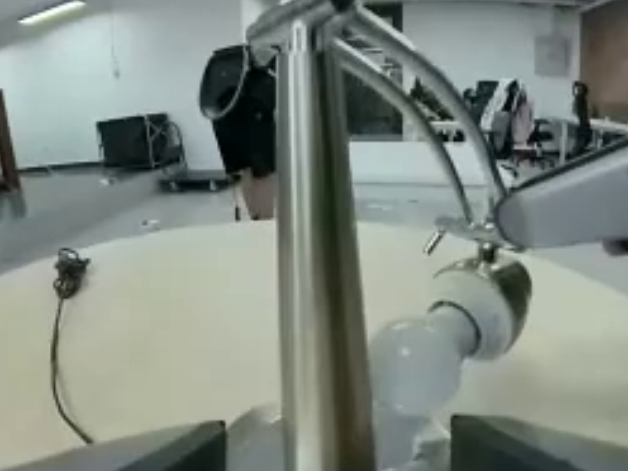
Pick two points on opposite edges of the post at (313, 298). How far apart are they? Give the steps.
Physical size ≈ 2.9 cm
Opposite edges: (283, 301), (361, 295)
Size in the image = √((361 − 283)² + (301 − 295)²) = 78 px
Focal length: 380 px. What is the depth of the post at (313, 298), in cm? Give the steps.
Depth = focal length × physical size / size in the image = 380 × 2.9 / 78 = 14.1 cm
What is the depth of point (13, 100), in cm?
449.9
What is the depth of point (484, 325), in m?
0.185
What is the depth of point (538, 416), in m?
0.248
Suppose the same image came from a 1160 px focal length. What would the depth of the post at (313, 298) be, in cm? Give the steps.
Depth = focal length × physical size / size in the image = 1160 × 2.9 / 78 = 43.1 cm
